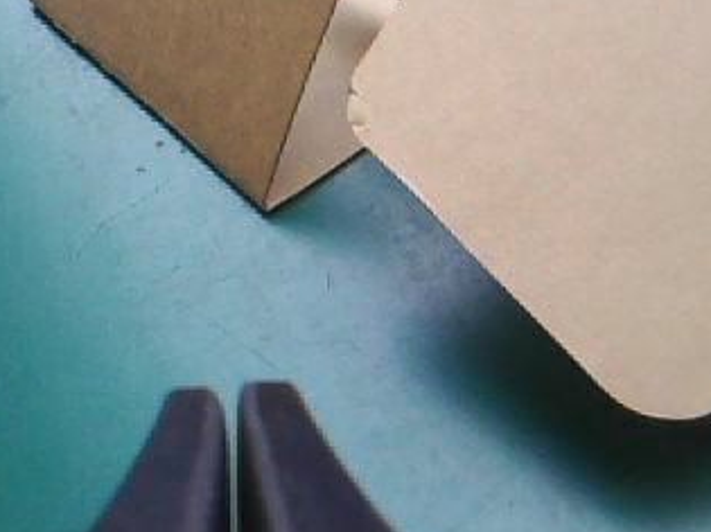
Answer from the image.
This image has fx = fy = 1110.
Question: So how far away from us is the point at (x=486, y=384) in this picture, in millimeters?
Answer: Somewhere near 325 mm.

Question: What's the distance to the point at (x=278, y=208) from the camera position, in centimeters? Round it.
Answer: It's 38 cm away.

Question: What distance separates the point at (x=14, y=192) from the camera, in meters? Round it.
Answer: The camera is 0.40 m from the point at (x=14, y=192).

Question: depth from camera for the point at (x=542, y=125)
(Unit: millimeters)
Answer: 279 mm from the camera.

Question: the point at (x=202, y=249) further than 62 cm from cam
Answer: No

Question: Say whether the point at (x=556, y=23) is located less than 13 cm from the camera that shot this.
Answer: No

